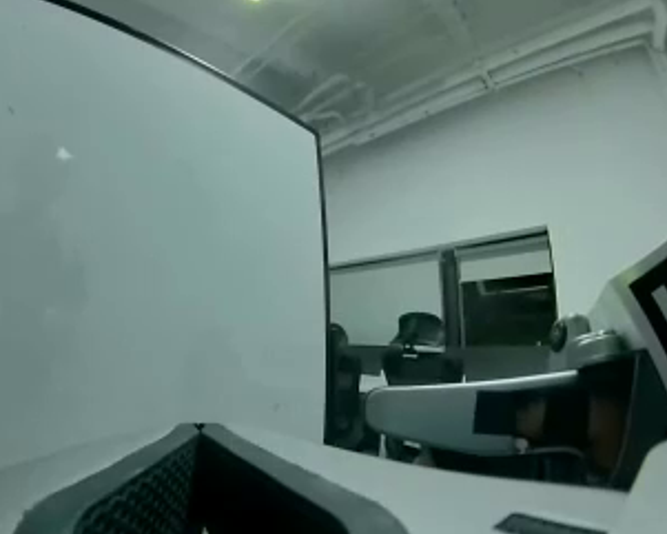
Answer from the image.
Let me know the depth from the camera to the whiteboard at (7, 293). The depth is 25.4 cm.
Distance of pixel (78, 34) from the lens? The depth is 35.0 cm.
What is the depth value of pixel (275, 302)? It's 63.9 cm away.
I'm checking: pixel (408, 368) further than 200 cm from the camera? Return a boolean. false
